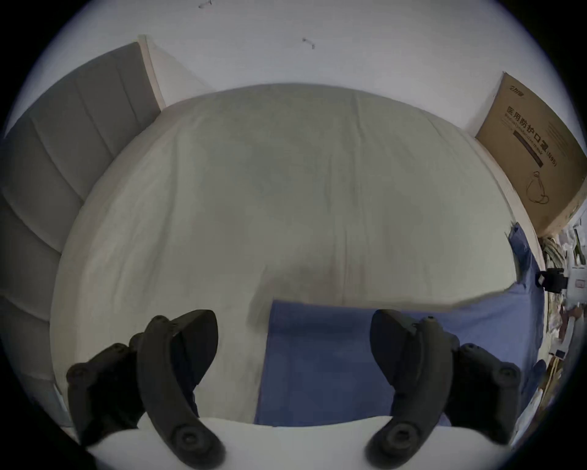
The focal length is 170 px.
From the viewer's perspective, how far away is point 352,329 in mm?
122

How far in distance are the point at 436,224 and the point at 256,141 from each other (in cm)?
28.5

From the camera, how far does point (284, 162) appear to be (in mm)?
218

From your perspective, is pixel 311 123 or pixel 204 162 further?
pixel 311 123

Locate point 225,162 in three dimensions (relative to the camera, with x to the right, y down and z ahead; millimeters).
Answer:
(-97, -105, 221)

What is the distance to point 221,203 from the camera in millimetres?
184

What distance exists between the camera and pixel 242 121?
0.289 meters

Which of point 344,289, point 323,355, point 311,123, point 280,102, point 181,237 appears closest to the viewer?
point 323,355

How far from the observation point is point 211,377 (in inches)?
3.99

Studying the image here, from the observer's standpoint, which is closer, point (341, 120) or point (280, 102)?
point (341, 120)

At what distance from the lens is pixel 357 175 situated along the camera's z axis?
208 mm

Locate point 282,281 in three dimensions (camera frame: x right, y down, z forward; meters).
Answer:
(-0.010, 0.038, 0.144)

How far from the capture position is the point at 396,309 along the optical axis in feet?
0.427

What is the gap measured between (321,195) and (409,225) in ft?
0.359

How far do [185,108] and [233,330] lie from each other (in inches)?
24.59

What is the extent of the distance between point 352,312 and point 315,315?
0.098ft

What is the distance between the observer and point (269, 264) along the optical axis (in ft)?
0.495

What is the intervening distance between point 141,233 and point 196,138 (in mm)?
207

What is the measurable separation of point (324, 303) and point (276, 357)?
5.9cm

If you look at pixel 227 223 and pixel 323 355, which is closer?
pixel 323 355

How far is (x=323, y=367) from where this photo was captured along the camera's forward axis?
108 millimetres

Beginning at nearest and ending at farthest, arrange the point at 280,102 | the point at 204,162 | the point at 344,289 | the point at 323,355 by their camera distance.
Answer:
1. the point at 323,355
2. the point at 344,289
3. the point at 204,162
4. the point at 280,102

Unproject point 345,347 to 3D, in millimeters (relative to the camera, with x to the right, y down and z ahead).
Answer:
(41, 88, 115)
